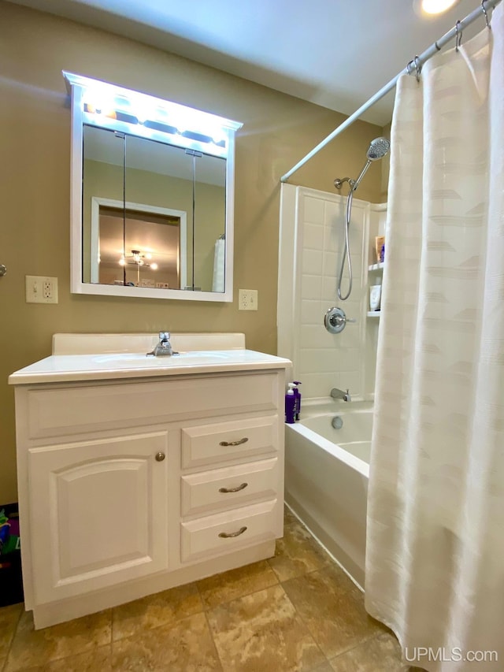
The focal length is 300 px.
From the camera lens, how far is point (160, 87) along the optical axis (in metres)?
1.38

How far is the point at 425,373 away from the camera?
0.75m

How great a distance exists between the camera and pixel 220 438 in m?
1.05

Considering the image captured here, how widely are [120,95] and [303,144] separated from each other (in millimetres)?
957

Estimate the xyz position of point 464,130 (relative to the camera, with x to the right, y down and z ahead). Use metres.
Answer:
(0.51, -0.49, 0.71)

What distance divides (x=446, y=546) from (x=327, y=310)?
1249 millimetres

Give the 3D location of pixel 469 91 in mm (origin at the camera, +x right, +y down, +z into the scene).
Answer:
(517, -580, 707)

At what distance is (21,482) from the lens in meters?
0.83

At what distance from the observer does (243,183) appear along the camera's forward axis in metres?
1.57

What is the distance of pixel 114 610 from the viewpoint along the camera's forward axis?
0.98m

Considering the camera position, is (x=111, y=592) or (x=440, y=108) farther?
(x=111, y=592)

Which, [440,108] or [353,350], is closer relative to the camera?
[440,108]

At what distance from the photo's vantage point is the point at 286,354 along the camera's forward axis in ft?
5.53

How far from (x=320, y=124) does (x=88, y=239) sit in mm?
1439

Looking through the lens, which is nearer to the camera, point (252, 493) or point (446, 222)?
point (446, 222)

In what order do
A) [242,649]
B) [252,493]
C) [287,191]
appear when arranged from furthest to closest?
[287,191] → [252,493] → [242,649]

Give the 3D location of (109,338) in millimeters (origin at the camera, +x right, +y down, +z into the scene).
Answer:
(-622, 10, 1302)

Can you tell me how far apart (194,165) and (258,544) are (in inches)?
67.6

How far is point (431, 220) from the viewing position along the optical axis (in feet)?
2.41

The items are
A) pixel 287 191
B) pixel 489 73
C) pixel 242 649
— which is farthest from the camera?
pixel 287 191

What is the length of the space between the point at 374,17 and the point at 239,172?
0.80 m

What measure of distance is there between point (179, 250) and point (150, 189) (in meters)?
0.30

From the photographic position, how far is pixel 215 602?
1011 millimetres
